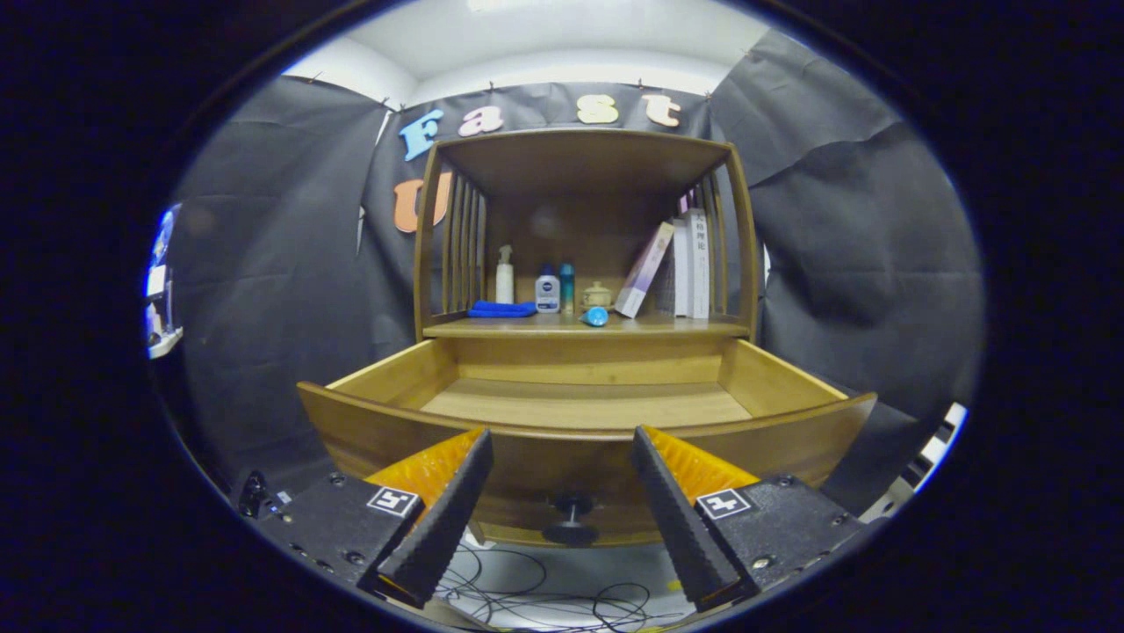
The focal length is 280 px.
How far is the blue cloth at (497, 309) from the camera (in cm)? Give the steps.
True size: about 14.6 cm
Edge pixels: (470, 309), (536, 309)
Apparent size = 536 - 470 = 66 px
Depth = focal length * true size / apparent size = 280 * 14.6 / 66 = 61.9 cm
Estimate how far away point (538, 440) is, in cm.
14.5
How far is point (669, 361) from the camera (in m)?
0.451
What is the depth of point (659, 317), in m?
0.548
